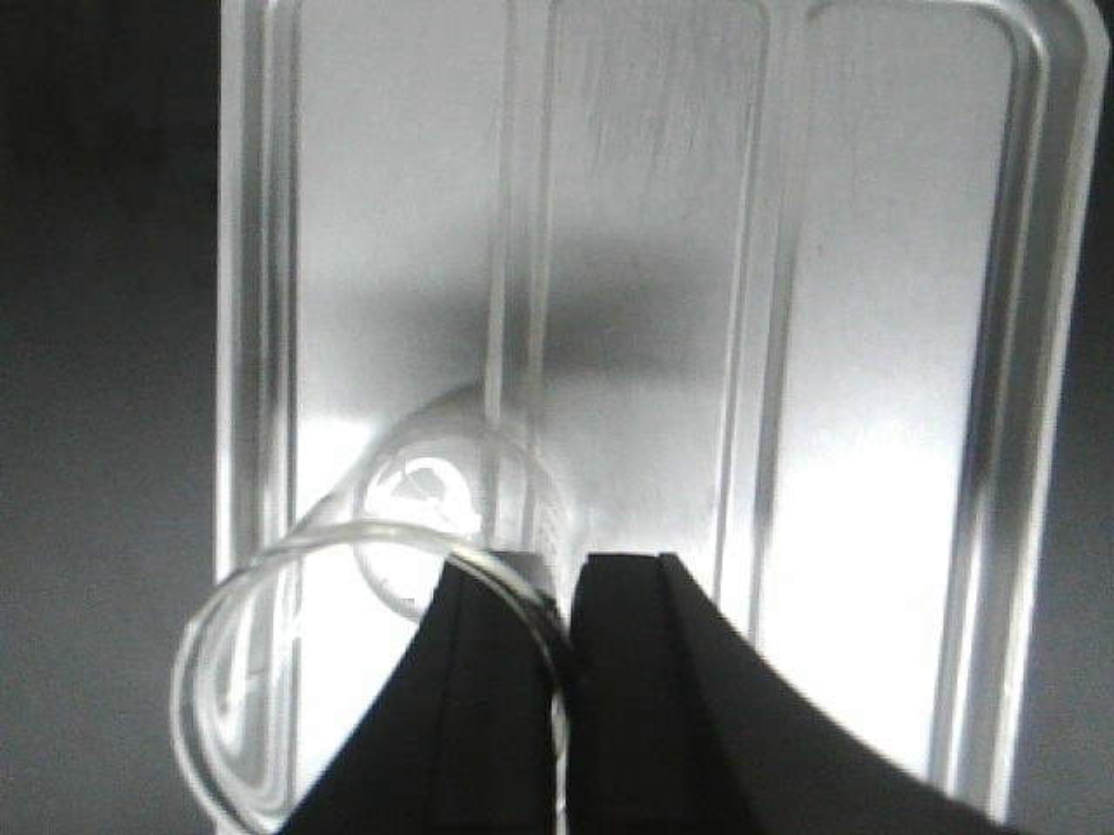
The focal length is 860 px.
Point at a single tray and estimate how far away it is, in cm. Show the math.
Location: (871, 348)
Opposite edges: (220, 400), (1055, 408)
Apparent size = sqrt((1055 - 220)**2 + (408 - 400)**2) = 835 px
True size ~ 15.1 cm
Depth = focal length * true size / apparent size = 860 * 15.1 / 835 = 15.6 cm
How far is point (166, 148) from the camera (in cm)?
15.8
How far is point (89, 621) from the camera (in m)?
0.17
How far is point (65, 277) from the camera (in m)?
0.16
